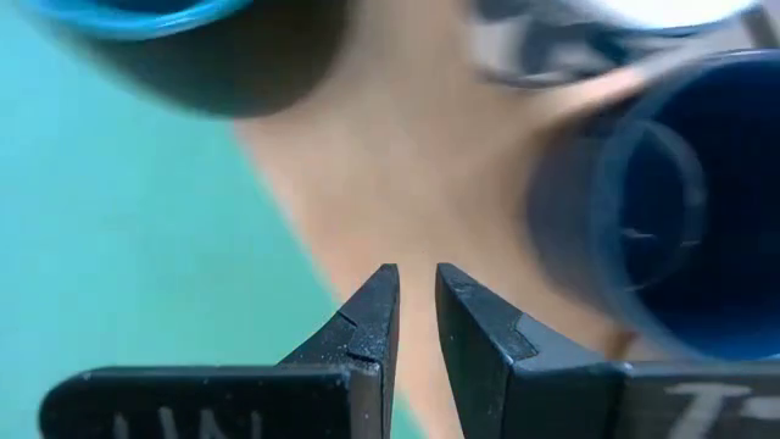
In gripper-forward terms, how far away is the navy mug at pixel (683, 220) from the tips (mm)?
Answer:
108 mm
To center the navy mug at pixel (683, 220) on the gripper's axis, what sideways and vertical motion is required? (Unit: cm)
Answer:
15.2 cm right / 2.0 cm down
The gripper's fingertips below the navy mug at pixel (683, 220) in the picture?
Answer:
yes
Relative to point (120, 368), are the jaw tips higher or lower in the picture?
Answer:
higher
